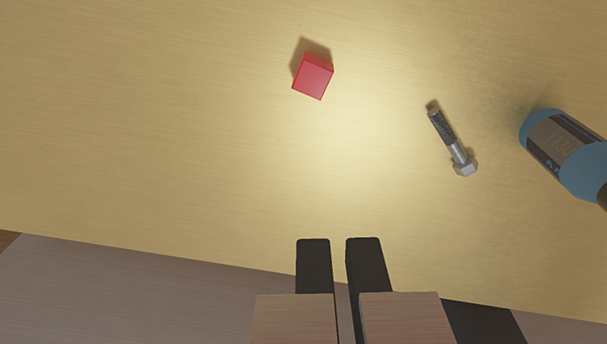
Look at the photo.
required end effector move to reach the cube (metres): left: 0.005, up: 0.010 and forward: 0.189
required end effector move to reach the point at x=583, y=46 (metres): right: 0.214, up: 0.028 and forward: 0.207
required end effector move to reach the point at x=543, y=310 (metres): right: 0.281, down: 0.284 and forward: 0.202
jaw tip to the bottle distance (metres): 0.235
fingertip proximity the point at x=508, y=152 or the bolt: bolt
